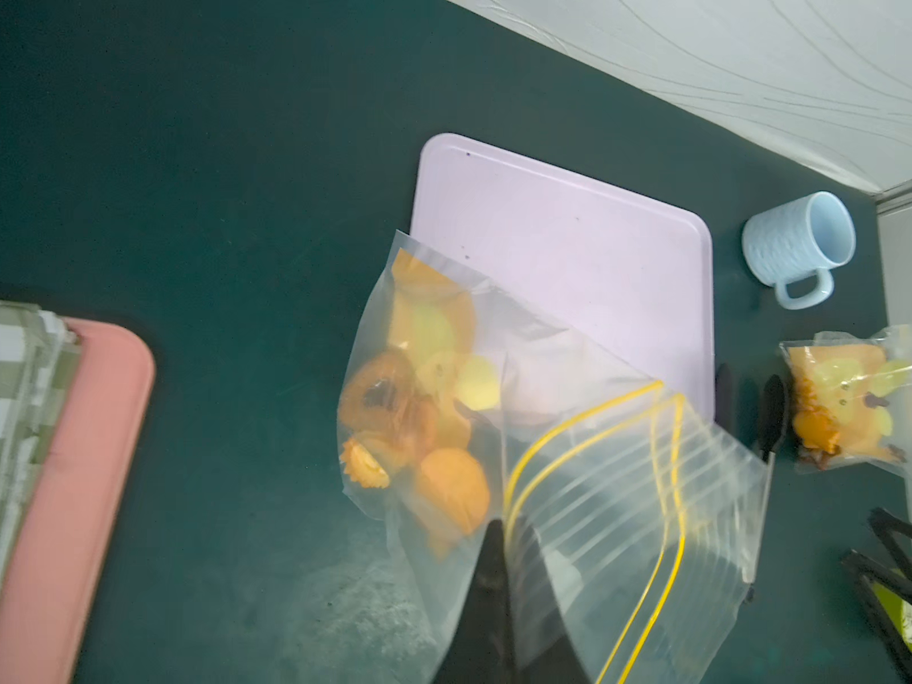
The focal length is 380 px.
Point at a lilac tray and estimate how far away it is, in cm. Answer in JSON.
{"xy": [586, 248], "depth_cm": 44.6}
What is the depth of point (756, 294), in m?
0.537
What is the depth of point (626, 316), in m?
0.451
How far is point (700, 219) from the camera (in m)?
0.508
